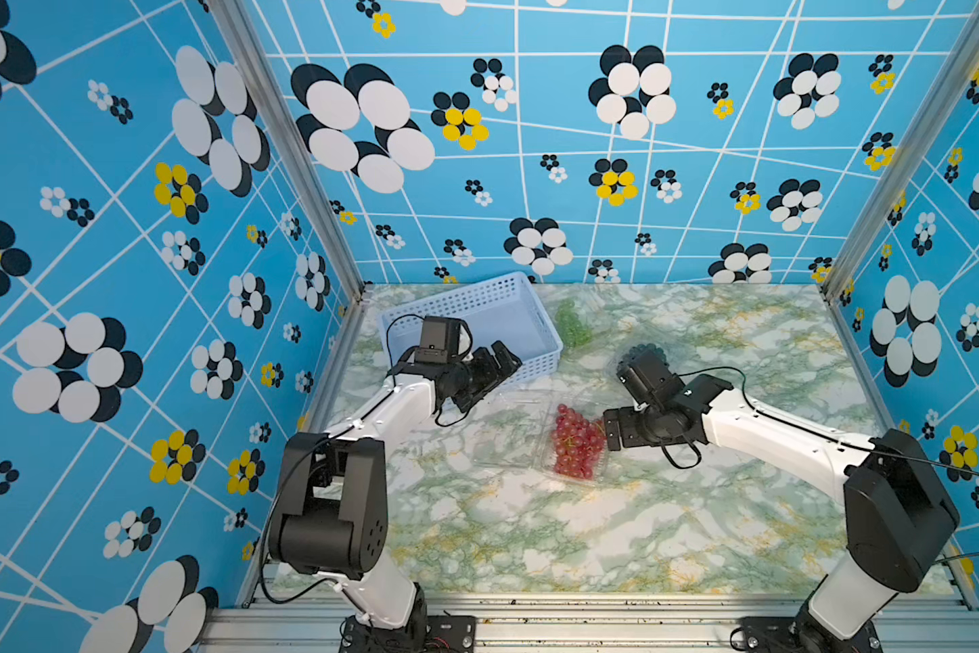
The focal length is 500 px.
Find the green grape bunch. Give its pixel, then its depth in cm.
(571, 327), 112.6 cm
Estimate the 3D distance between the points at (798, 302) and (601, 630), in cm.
85.2
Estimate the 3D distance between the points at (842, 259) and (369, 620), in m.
1.182
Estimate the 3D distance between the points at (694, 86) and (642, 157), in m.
0.159
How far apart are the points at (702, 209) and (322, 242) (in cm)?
85.1
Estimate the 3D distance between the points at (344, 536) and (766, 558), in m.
0.684
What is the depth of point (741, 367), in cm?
108.0
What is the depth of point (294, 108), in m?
0.918
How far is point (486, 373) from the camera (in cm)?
84.0
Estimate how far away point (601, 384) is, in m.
1.047
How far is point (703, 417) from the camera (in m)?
0.607
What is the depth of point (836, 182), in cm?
103.8
